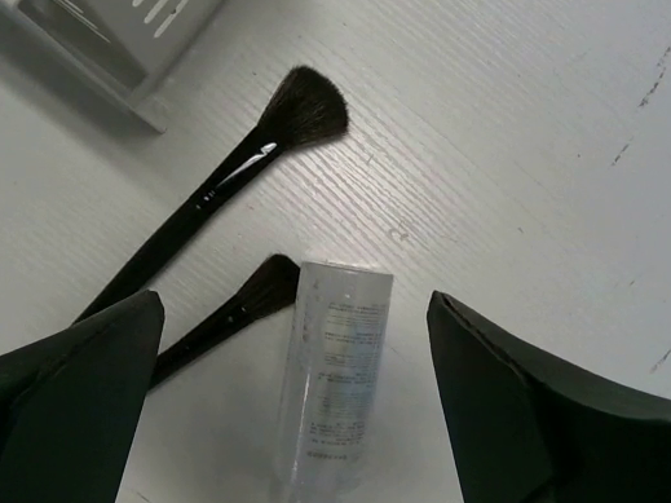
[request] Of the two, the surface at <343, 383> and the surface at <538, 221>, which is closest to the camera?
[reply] Weighing the surface at <343, 383> against the surface at <538, 221> for camera distance, the nearer is the surface at <343, 383>.
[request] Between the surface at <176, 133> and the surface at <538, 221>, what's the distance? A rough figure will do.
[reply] In the real scene, the surface at <176, 133> and the surface at <538, 221> are separated by 7 inches, point to point.
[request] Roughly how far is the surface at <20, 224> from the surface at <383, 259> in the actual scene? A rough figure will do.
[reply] The distance of the surface at <20, 224> from the surface at <383, 259> is about 7 inches.
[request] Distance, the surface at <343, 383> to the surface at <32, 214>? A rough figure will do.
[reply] Going straight from the surface at <343, 383> to the surface at <32, 214> covers 7 inches.
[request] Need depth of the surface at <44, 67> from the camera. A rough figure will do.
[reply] The surface at <44, 67> lies at roughly 9 inches from the camera.
